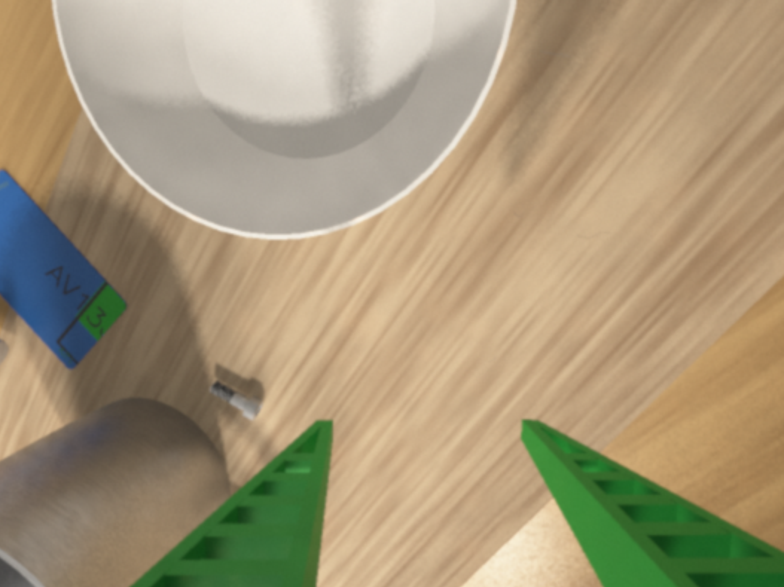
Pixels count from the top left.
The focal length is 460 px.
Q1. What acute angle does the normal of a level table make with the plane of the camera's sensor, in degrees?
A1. 69

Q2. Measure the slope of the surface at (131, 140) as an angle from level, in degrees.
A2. 68

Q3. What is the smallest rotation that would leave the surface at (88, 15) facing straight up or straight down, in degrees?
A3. 65

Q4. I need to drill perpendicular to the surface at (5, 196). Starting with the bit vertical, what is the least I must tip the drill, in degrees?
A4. 0

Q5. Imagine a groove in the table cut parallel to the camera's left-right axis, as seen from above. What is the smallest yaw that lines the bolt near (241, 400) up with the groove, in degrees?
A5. 24

